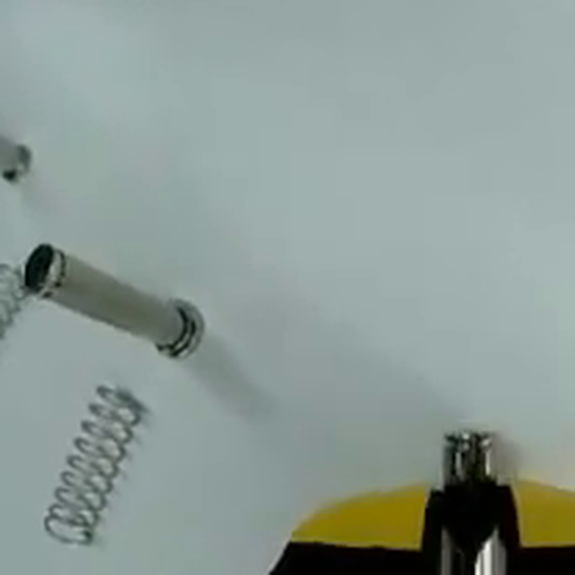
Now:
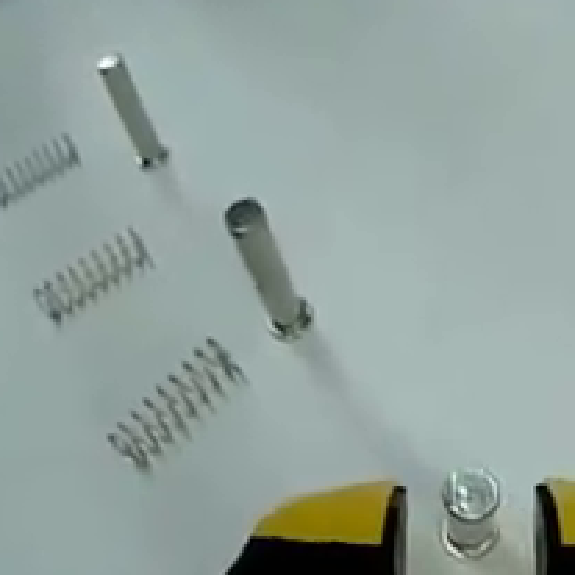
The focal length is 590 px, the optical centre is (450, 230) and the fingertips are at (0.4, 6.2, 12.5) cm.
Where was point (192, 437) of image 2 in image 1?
[120, 494]
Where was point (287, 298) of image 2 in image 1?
[163, 318]
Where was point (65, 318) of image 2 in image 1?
out of view
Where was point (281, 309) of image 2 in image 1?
[162, 331]
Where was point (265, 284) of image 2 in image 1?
[128, 319]
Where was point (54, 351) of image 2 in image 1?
out of view
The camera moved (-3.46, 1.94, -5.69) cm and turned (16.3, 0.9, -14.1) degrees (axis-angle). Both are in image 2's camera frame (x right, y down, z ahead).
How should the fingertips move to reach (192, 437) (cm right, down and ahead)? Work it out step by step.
Match in image 1: (120, 494)
Lens distortion: too large to triangulate
Estimated depth ~ 17.2 cm
Right of the camera ~ -8.5 cm
Down from the camera ~ 6.8 cm
From the fingertips = (right, down, depth) - fingertips = (-8.5, 6.8, 17.2) - (0.4, 6.2, 12.5) = (-8.9, 0.6, 4.7) cm
Between the fingers? no
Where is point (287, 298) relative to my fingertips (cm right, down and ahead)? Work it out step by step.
Match in image 1: (163, 318)
Lens distortion: too large to triangulate
Estimated depth ~ 18.5 cm
Right of the camera ~ -5.3 cm
Down from the camera ~ 2.2 cm
From the fingertips = (right, down, depth) - fingertips = (-5.3, 2.2, 18.5) - (0.4, 6.2, 12.5) = (-5.7, -4.0, 6.0) cm
Between the fingers? no
